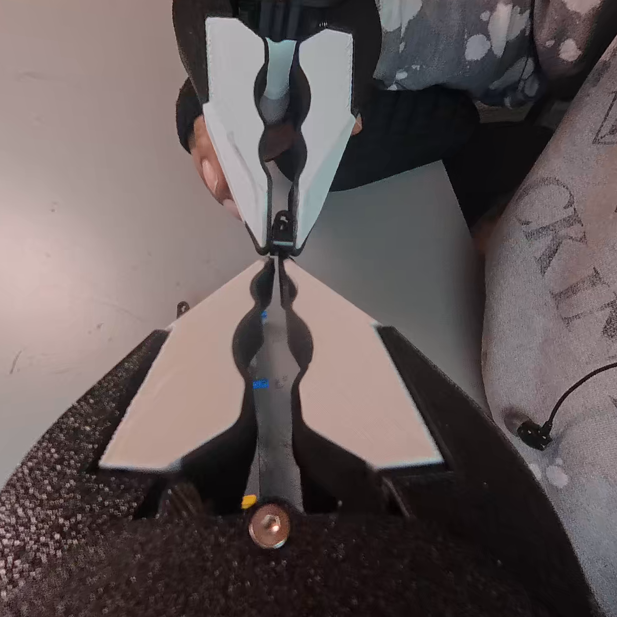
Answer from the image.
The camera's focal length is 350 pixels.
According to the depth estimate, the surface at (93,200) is 26.7 cm from the camera.
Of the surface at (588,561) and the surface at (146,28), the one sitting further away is the surface at (146,28).
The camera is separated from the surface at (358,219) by 27.4 cm.
